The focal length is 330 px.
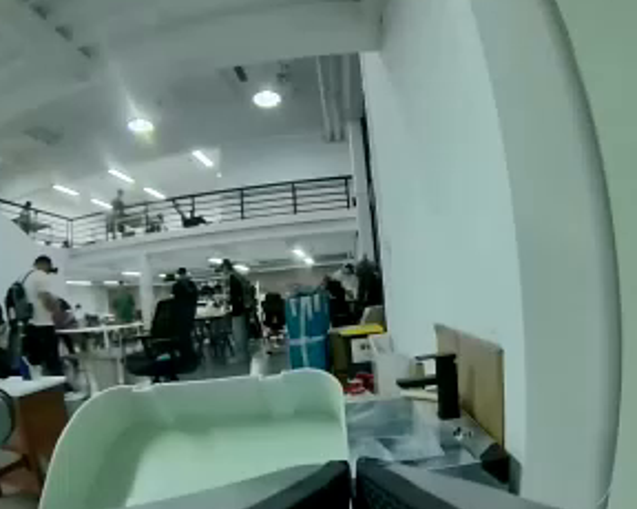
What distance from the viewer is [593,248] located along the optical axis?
0.542 metres

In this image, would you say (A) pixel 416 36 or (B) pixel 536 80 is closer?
(B) pixel 536 80

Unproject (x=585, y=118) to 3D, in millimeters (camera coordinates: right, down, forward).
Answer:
(557, -307, 564)

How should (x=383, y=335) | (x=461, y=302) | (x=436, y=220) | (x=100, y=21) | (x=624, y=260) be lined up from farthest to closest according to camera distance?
(x=383, y=335) > (x=100, y=21) > (x=436, y=220) > (x=461, y=302) > (x=624, y=260)

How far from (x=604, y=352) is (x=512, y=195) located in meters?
0.378

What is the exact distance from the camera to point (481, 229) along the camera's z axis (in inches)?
29.72

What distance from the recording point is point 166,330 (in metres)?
2.899

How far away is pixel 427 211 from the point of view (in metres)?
1.309

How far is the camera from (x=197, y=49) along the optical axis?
1947mm

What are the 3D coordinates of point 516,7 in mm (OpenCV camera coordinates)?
(449, -602, 622)

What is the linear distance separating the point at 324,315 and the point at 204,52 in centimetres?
246.8

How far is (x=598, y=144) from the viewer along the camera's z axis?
540 millimetres

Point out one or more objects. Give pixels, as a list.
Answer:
- railed mezzanine (202, 198)

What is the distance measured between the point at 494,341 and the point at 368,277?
495.0 cm

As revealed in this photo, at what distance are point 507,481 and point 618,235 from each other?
564 mm

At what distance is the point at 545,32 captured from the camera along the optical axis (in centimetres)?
60.9

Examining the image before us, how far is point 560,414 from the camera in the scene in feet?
1.682

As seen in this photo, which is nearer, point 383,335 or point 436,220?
point 436,220
